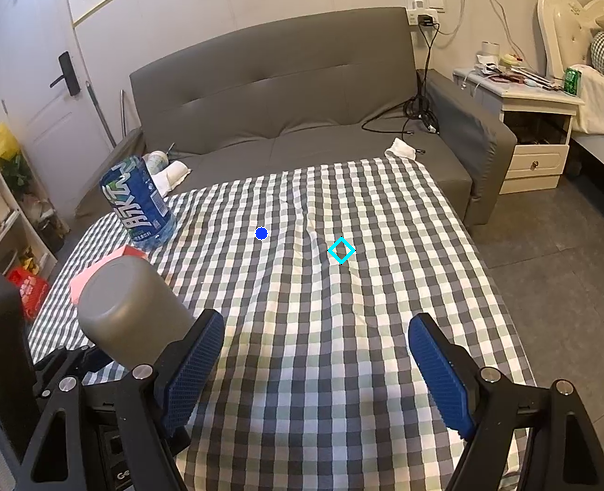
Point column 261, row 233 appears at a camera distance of 32.1 cm.
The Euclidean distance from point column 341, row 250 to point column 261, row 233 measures 9.7 cm.
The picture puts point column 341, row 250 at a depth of 27.6 cm.
